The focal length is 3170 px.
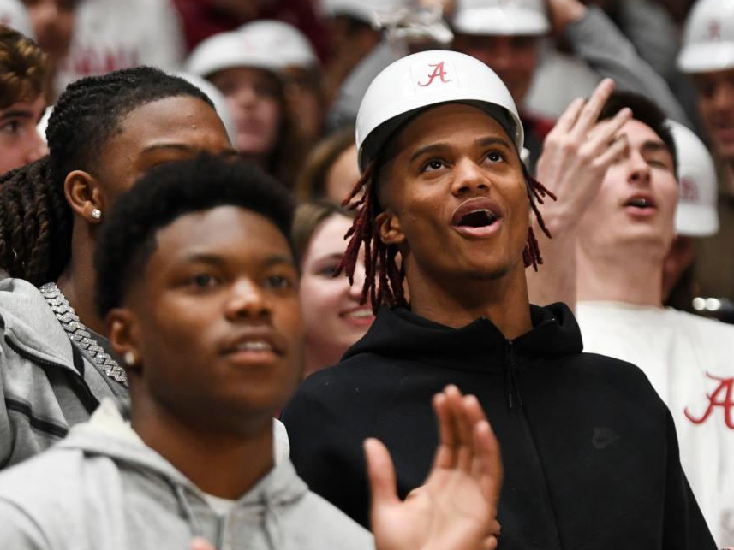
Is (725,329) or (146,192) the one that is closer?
(146,192)

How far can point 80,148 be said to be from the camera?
293 inches

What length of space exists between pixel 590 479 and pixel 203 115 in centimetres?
126

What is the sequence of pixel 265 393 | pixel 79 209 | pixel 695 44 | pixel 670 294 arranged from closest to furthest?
pixel 265 393 → pixel 79 209 → pixel 670 294 → pixel 695 44

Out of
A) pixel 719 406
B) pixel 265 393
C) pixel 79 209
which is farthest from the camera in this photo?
pixel 719 406

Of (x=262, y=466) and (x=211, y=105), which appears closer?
(x=262, y=466)

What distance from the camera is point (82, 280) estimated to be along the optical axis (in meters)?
7.31

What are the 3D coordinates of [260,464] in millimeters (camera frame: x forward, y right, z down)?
(5600, -188, 334)

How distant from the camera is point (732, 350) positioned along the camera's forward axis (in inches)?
387

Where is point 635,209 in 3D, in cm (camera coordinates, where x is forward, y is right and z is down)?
(1011, 86, -21)

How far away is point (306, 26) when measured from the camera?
18.4m

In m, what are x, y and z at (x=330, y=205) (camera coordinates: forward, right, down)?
(10.84, -0.13, -0.24)

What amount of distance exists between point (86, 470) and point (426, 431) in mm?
1842

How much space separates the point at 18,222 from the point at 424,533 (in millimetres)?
2226

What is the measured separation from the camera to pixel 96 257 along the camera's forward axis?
5822mm

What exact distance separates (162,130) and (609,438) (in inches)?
49.2

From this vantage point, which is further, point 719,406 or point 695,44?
point 695,44

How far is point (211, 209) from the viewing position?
5614mm

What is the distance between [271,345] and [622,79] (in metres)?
8.31

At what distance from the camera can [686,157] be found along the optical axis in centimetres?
1164

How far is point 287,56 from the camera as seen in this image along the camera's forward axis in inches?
646

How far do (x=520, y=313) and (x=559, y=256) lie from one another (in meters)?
1.57

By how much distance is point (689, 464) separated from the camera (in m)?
9.22
